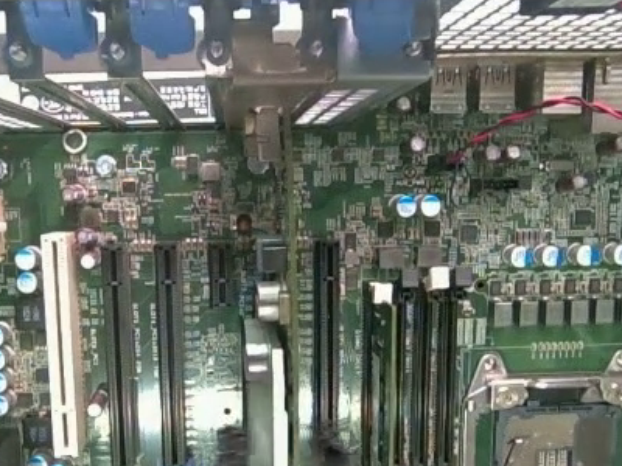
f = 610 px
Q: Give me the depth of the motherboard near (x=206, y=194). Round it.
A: 9 inches
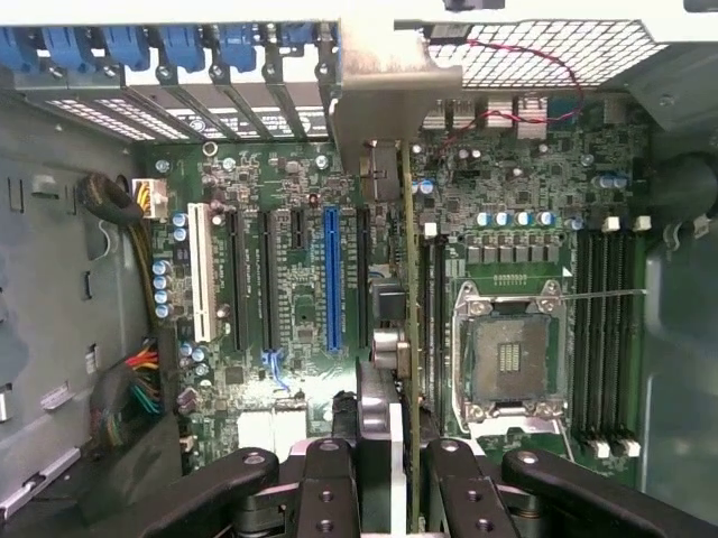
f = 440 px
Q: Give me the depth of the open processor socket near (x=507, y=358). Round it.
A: 12 inches
